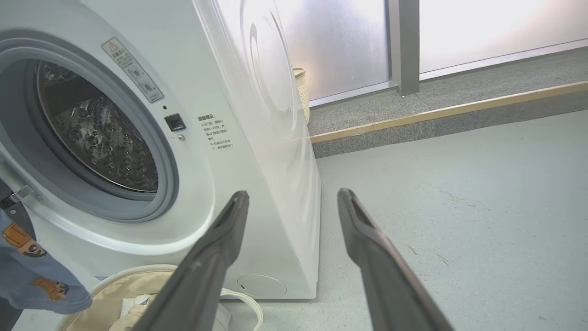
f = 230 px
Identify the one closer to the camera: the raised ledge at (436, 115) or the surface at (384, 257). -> surface at (384, 257)
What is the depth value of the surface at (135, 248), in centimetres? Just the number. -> 48.5
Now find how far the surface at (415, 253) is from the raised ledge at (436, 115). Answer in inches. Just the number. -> 23.1
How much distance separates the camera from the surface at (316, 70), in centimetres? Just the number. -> 120.1
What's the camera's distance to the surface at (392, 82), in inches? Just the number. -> 45.6
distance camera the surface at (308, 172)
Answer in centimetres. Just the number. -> 62.8
